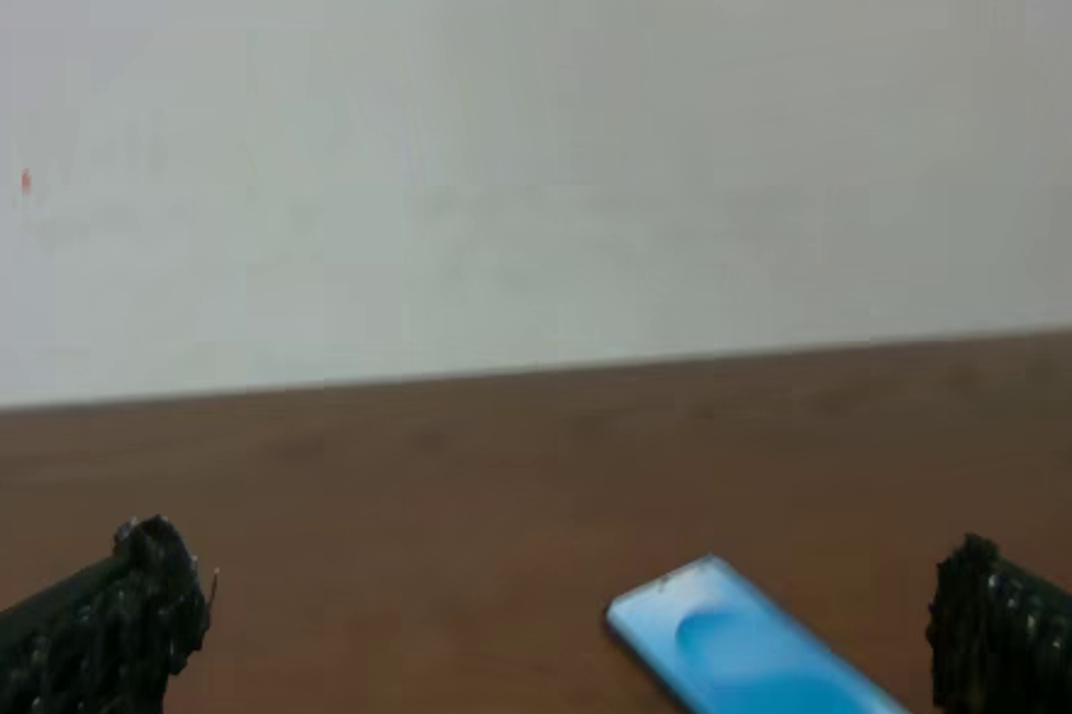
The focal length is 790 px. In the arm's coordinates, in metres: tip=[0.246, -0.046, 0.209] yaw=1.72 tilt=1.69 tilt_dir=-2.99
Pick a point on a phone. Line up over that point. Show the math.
Phone: pixel (756, 676)
Going straight down, the gripper lands: below the picture
Error right in the picture ≈ 0.091 m
Error up in the picture ≈ 0.198 m
Picture right, in the arm's axes = (cos(yaw), sin(yaw)) = (cos(1.72), sin(1.72)) = (-0.149, 0.989)
Picture up, in the arm's axes = (-sin(yaw), cos(yaw)) = (-0.989, -0.149)
Move = error right × picture right + error up × picture up = 0.091 × (-0.149, 0.989) + 0.198 × (-0.989, -0.149) = (-0.209, 0.060) m
New position = tip + move = (0.246, -0.046) + (-0.209, 0.060) = (0.037, 0.014) m
Length of the move = √((-0.209)² + 0.060²) = 0.217 m
Lined up to begin with (within 0.02 m)? 0.217 ≥ 0.02, so no
